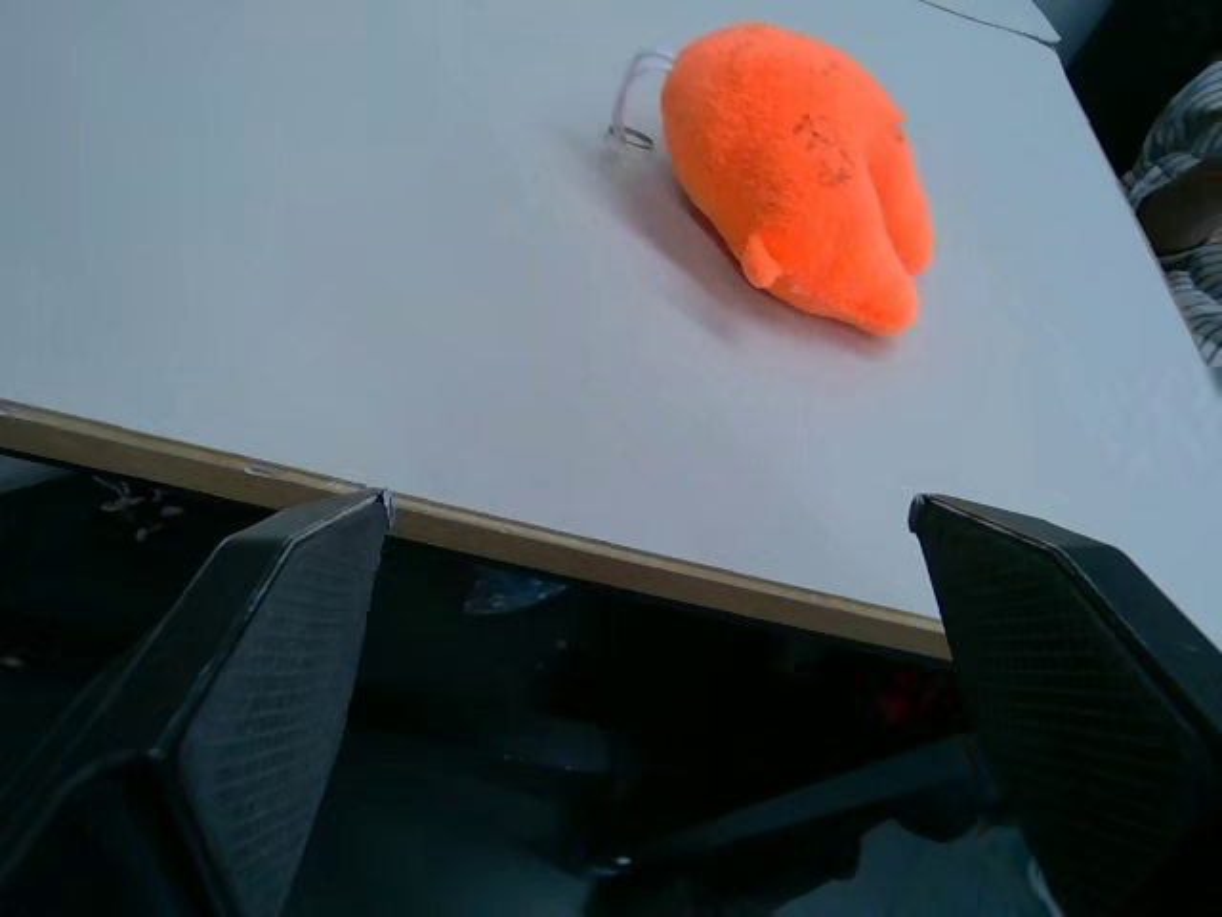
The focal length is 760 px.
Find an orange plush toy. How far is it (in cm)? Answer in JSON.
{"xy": [787, 142], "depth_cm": 22.2}
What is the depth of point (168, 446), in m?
0.177
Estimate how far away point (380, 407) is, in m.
0.197
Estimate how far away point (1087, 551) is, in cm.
7.5
